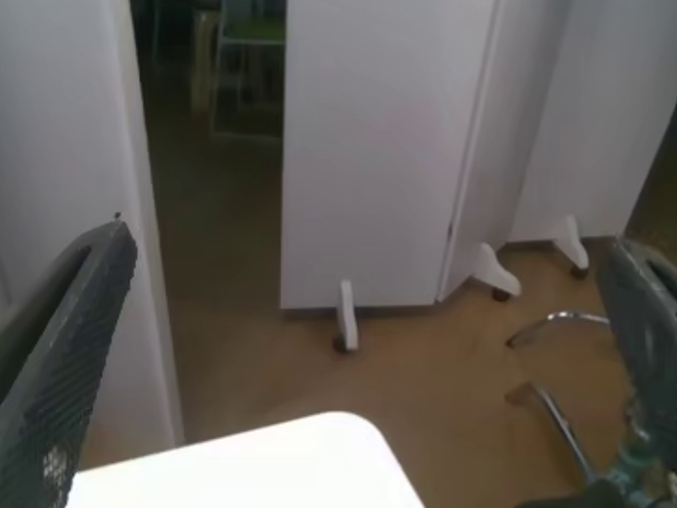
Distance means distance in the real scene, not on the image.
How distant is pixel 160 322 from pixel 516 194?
3.665ft

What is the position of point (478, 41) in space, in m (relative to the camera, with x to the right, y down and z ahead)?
(0.272, -0.411, 1.197)

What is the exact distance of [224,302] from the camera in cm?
157.7

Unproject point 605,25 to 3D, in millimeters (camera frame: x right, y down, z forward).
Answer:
(657, -563, 1527)

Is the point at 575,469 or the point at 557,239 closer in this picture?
the point at 575,469

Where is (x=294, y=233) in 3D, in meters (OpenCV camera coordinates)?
(-0.100, -0.045, 1.378)

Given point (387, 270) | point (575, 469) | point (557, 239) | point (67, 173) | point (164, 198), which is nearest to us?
point (67, 173)

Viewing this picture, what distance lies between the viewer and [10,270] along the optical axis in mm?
976

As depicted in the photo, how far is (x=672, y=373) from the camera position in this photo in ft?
0.317

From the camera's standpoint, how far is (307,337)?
4.848 feet

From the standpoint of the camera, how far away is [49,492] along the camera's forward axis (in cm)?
8.3

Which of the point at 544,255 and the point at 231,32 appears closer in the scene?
the point at 544,255

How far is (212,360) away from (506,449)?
67.3 centimetres

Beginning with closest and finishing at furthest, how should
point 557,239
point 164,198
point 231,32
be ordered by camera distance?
point 557,239 < point 164,198 < point 231,32

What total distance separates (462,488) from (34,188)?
912mm

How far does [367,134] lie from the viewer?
4.186 ft

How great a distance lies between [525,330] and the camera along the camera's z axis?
150.2cm

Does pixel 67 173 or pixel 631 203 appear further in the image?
pixel 631 203

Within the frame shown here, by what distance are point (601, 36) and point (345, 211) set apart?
2.621 feet

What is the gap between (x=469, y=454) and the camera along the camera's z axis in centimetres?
121.1

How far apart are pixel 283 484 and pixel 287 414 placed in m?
0.975

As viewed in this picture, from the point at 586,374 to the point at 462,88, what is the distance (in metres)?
0.726

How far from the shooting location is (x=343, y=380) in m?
1.367
